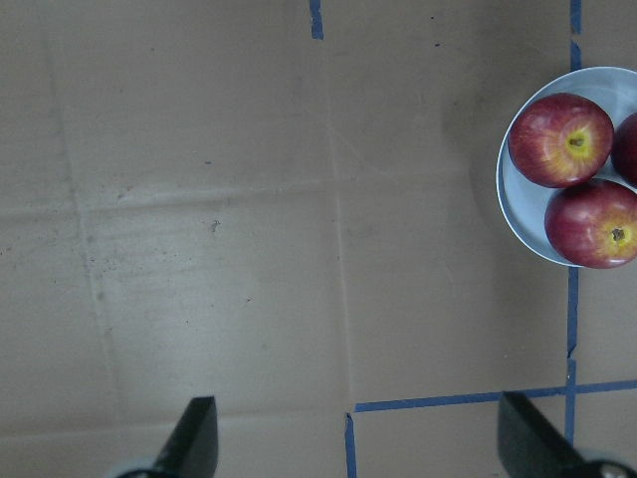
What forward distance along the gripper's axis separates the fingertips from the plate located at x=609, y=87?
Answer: 0.285 m
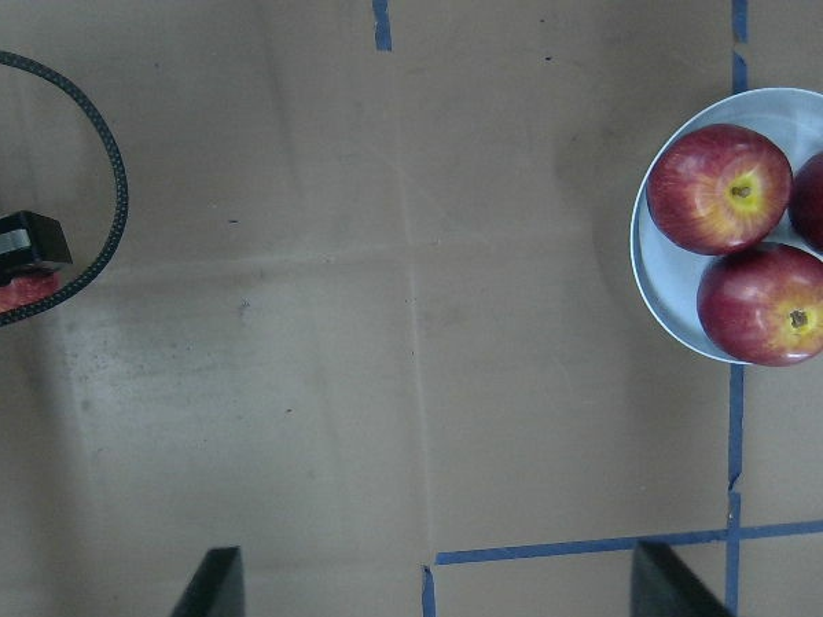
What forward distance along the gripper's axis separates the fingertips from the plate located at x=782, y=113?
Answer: 0.284 m
